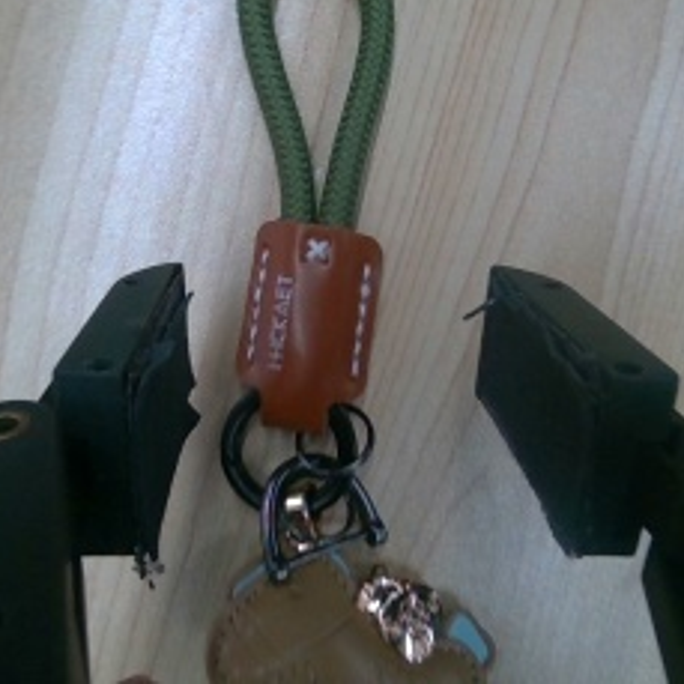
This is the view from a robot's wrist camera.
(1) teleop here, will the orange tag fit between the pads at 1.4 in open? True or false?
Solution: true
(2) Camera-to-keychain at (324, 622) range, in inches?
Solution: approx. 4.9 in
(3) Compute the real length of the orange tag. Answer in inches.
Solution: approx. 1.6 in
(4) What's the range from the camera to the orange tag, in inches?
Solution: approx. 4.9 in
